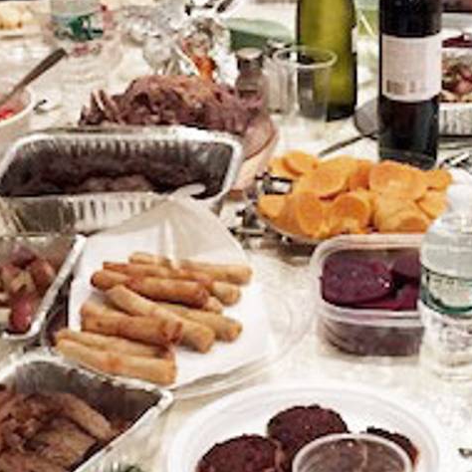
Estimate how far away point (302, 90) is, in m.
1.801
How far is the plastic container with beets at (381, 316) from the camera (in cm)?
122.2
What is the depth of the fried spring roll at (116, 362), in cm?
113.0
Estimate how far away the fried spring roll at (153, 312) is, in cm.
119.5
